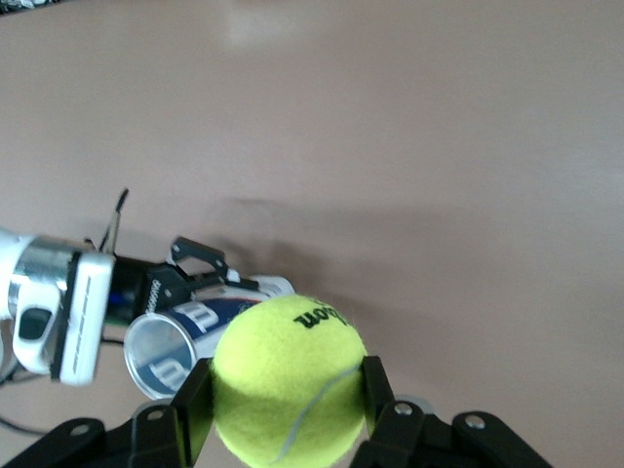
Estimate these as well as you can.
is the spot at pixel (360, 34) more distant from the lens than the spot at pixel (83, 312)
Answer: yes
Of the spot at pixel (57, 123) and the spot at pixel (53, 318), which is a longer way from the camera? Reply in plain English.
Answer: The spot at pixel (57, 123) is farther.
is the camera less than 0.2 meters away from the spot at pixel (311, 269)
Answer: no
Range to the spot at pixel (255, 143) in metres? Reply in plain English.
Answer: The camera is 0.492 meters from the spot at pixel (255, 143).
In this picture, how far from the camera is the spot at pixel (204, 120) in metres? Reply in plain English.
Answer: I'd say 0.525 meters.
